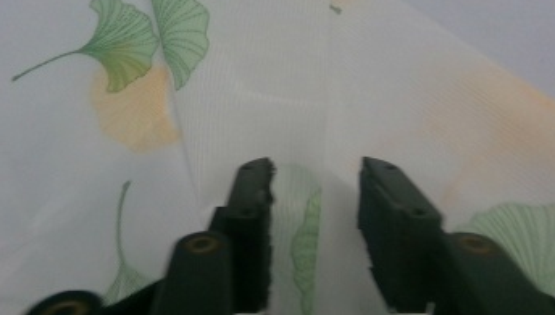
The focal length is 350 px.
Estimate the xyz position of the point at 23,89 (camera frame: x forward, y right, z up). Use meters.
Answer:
(0.147, -0.104, 0.028)

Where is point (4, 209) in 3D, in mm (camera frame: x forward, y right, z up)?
(127, -98, -19)

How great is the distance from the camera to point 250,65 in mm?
128

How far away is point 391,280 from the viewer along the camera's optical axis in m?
0.074

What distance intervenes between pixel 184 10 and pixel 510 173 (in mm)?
144

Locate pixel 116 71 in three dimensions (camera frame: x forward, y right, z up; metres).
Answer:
(0.147, -0.066, 0.035)

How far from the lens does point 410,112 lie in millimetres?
134

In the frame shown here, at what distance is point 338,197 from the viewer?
0.105 metres

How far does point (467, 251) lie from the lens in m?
0.064

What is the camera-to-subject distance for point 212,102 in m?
0.120

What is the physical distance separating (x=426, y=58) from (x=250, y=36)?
2.84 inches

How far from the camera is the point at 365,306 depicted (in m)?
0.091

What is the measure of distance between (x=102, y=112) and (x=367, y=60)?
4.26 inches

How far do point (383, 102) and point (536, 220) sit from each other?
0.067 m

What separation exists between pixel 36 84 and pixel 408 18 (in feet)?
0.523

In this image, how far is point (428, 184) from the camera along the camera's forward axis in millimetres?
122

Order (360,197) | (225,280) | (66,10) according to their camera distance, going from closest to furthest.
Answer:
1. (225,280)
2. (360,197)
3. (66,10)

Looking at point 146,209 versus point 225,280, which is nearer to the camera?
point 225,280

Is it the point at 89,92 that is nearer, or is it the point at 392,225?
the point at 392,225

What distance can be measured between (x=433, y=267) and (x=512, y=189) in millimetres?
72

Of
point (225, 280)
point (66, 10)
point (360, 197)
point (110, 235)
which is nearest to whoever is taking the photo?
point (225, 280)

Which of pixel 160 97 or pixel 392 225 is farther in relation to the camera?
pixel 160 97

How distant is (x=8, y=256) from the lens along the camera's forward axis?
0.394 feet
